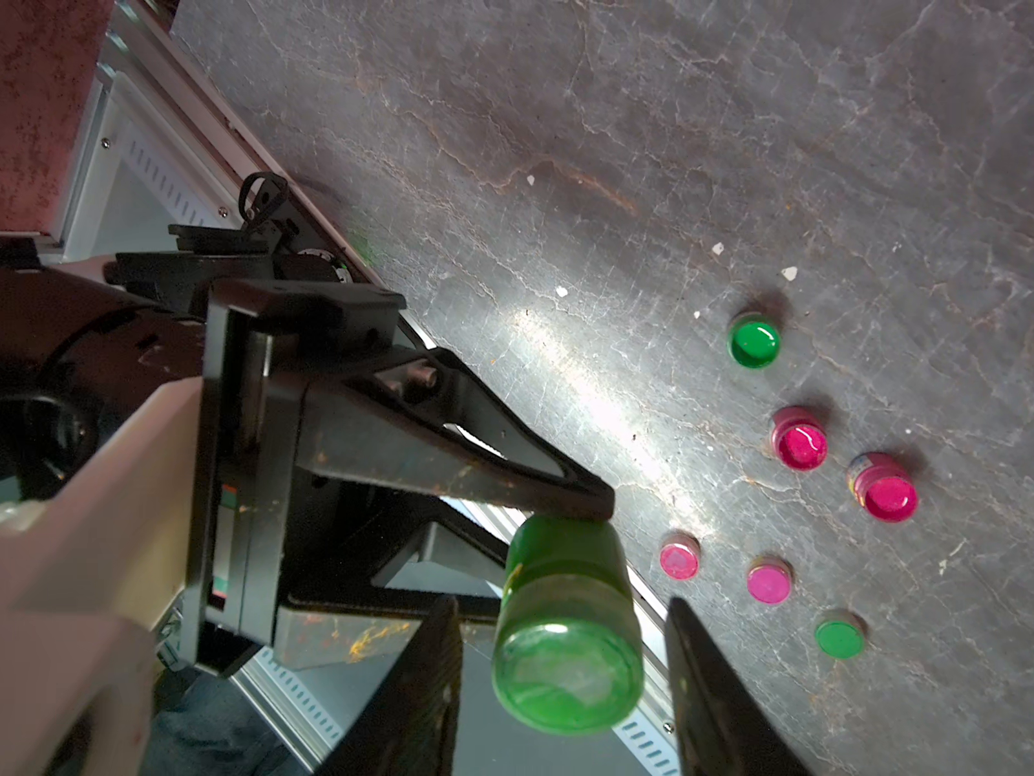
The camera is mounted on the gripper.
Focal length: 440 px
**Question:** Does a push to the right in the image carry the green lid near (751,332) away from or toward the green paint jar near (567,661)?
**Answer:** away from

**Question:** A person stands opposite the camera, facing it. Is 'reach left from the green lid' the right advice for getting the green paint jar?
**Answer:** no

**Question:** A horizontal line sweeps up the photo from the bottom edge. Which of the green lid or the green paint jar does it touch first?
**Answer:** the green paint jar

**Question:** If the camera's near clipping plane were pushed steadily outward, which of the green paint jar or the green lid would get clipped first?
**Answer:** the green paint jar

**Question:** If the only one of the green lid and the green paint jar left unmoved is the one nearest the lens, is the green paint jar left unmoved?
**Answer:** yes

